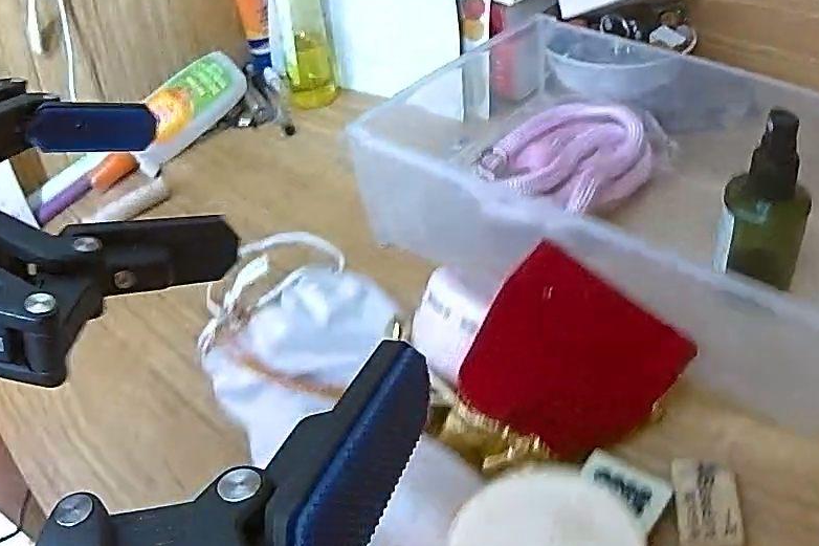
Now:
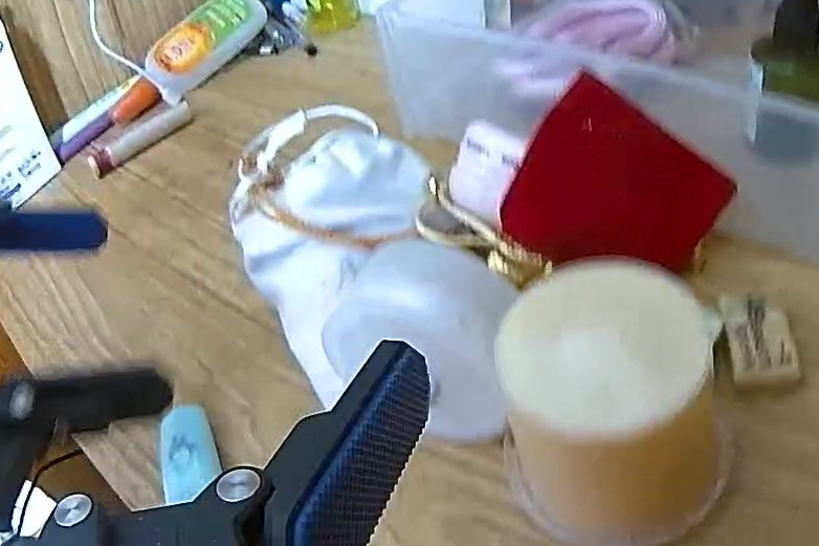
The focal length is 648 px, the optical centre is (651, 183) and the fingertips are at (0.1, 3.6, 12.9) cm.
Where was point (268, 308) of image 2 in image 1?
[238, 430]
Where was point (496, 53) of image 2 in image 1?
[465, 190]
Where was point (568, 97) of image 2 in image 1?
[527, 266]
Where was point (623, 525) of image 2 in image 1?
out of view
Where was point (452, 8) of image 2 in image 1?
[424, 129]
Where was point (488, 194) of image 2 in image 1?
[447, 355]
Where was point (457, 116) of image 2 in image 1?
[427, 231]
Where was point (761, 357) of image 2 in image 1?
[707, 527]
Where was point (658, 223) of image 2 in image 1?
[614, 390]
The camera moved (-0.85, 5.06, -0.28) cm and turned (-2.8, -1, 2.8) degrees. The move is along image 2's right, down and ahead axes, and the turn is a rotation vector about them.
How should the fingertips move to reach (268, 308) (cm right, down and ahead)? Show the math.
Same point in image 1: (238, 430)
Lens distortion: too large to triangulate
Depth ≈ 24.0 cm
Right of the camera ≈ -16.5 cm
Down from the camera ≈ 5.4 cm
From the fingertips = (right, down, depth) − fingertips = (-16.5, 5.4, 24.0) − (0.1, 3.6, 12.9) = (-16.6, 1.8, 11.1) cm
Between the fingers? no
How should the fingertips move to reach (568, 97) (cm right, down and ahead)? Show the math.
Same point in image 1: (527, 266)
Lens distortion: small
Corrected for the turn = (527, 266) rotated by (2.8, 1, -2.8) degrees = (543, 239)
Shift in y = 239 − 97 = 142 px
Pixels from centre = 239 − 183 = 56 px
Depth = (focal length × move down − pixels from centre × move ahead) / shift = (648 × 5.06 − 56 × (-0.28)) / 142 = (3278.88 − (-15.68)) / 142 = 3294.56 / 142 = 23.2 cm
Right of the camera = (x − centre x) × depth / focal length = (568 − 651) × 23.2 / 648 = -3.0 cm
Down from the camera = (y − centre y) × depth / focal length = (97 − 183) × 23.2 / 648 = -3.1 cm
From the fingertips = (right, down, depth) − fingertips = (-3.0, -3.1, 23.2) − (0.1, 3.6, 12.9) = (-3.1, -6.7, 10.3) cm
Between the fingers? no
